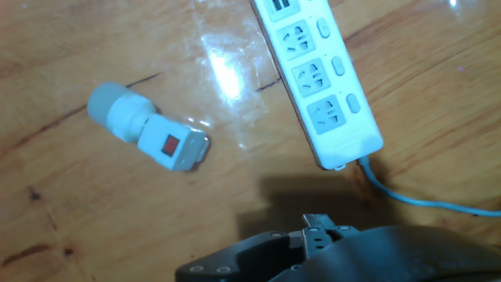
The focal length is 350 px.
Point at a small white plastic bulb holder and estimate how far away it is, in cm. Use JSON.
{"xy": [173, 142], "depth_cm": 32.8}
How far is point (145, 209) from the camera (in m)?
0.408
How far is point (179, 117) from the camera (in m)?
0.404
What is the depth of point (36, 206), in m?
0.404
